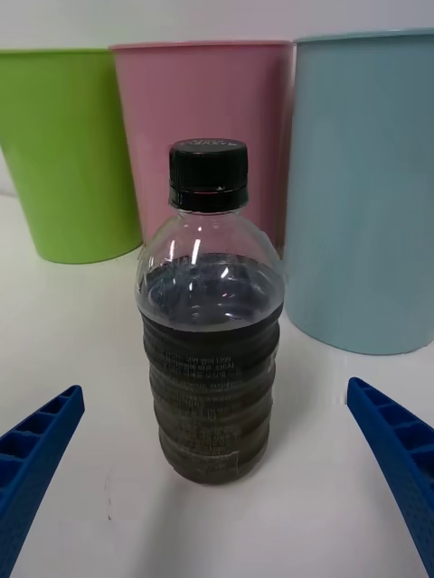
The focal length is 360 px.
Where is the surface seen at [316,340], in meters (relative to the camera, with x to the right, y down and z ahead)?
(0.091, 0.042, 0.311)

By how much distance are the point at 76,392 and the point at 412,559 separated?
0.599 feet

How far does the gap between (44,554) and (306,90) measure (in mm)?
311

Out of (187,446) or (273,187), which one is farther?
(273,187)

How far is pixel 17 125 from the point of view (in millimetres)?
348

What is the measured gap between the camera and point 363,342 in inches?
11.32

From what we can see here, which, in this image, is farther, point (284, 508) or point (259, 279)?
point (284, 508)

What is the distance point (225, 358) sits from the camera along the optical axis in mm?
147

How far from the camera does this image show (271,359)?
0.557 ft

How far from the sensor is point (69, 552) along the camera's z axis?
0.590 feet

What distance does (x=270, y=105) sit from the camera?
0.291 meters

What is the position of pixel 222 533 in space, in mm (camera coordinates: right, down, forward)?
(5, 128, 186)

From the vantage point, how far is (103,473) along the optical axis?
0.214 metres

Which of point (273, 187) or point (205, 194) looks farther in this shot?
point (273, 187)

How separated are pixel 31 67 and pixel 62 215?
143 mm

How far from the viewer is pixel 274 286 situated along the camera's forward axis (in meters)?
0.153

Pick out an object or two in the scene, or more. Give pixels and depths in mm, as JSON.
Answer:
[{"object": "PET bottle", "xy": [211, 334], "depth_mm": 139}]

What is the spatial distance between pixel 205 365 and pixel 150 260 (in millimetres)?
49
